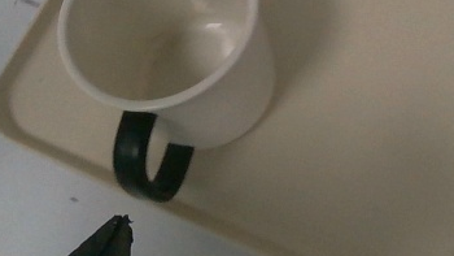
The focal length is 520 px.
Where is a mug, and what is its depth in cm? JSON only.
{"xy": [164, 40], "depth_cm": 32.2}
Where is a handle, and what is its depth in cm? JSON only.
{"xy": [131, 142], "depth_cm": 23.2}
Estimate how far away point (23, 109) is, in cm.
32.7
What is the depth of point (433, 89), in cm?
29.8
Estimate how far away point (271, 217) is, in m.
0.28
